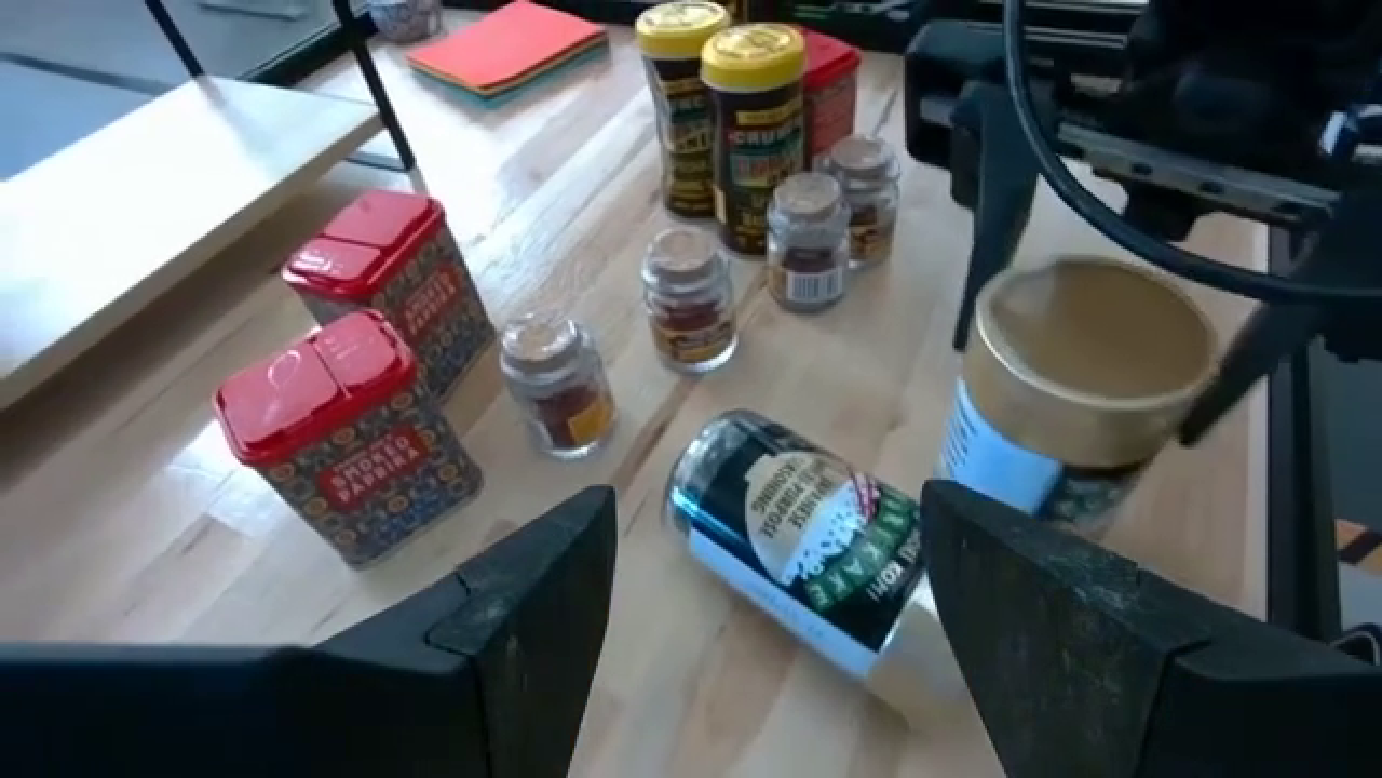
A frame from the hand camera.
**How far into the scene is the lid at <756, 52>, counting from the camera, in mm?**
314 mm

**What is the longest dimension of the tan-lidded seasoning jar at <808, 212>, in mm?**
66 mm

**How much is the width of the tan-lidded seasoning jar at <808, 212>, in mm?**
37 mm

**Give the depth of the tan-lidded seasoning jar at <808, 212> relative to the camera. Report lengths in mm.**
317 mm

